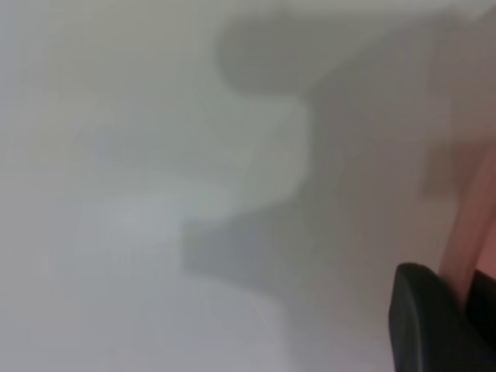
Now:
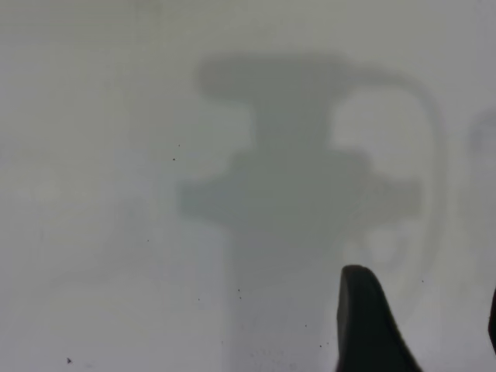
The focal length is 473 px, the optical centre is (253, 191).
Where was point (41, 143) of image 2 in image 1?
[101, 231]
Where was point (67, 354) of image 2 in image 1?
out of view
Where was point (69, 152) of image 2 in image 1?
[144, 240]
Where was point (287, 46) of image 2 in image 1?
out of view
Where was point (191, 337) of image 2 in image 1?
out of view
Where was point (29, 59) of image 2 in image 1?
[66, 104]
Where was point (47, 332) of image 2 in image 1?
out of view
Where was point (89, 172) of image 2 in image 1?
[177, 268]
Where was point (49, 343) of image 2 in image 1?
out of view
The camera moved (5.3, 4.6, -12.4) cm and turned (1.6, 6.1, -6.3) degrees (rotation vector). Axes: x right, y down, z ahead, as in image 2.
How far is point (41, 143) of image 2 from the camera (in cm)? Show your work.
In image 1: (101, 231)
Lens distortion: small
With the camera's turn undone = (101, 231) rotated by (-1.6, -6.1, 6.3) degrees = (38, 226)
Parallax in y = 226 - 143 = 83 px
Pixels from centre = 226 - 191 = 35 px
Depth = (focal length * move down - pixels from centre * move ahead) / parallax = (473 * 4.6 - 35 * (-12.4)) / 83 = (2175.8 - (-434)) / 83 = 2609.8 / 83 = 31.4 cm
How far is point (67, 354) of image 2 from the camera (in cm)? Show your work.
In image 1: out of view, so can't triangulate
Depth by eye ≈ 34.4 cm
